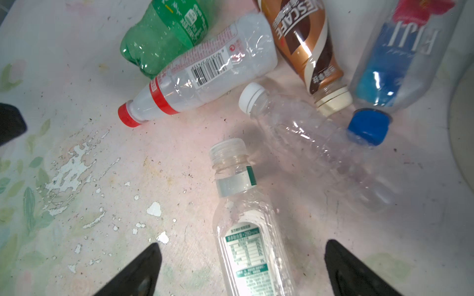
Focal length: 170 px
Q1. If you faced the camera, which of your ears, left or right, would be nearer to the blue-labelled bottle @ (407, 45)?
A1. left

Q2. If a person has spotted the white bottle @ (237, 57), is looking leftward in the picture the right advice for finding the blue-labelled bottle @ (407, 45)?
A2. no

